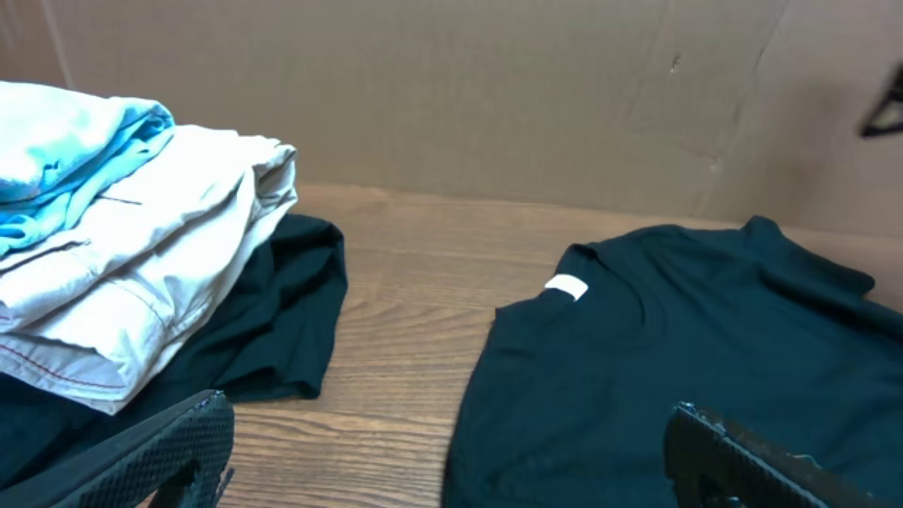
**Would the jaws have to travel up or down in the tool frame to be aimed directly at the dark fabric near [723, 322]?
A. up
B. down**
B

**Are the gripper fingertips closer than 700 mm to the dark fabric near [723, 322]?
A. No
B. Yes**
B

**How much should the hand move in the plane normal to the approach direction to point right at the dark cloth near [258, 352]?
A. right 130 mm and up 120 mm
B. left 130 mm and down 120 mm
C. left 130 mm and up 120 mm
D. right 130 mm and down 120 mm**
B

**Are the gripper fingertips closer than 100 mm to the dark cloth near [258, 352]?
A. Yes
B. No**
B

